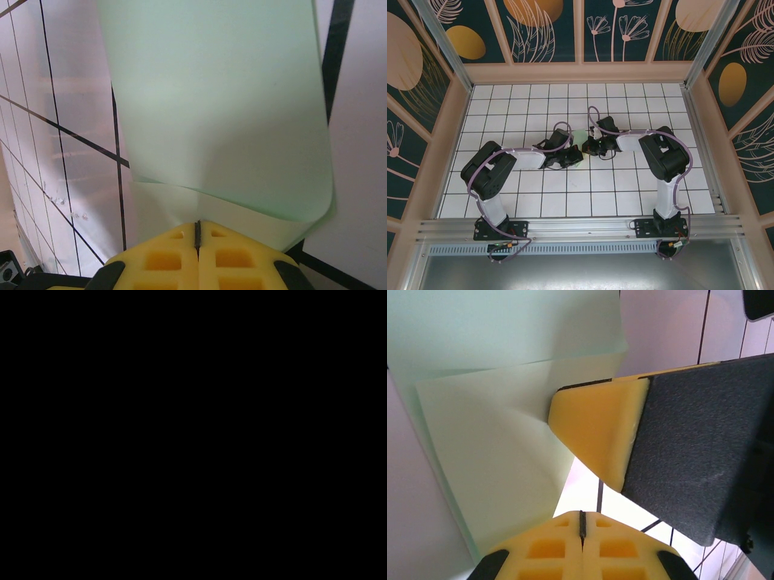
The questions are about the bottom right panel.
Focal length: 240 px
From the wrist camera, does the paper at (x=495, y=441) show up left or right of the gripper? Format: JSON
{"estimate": "left"}
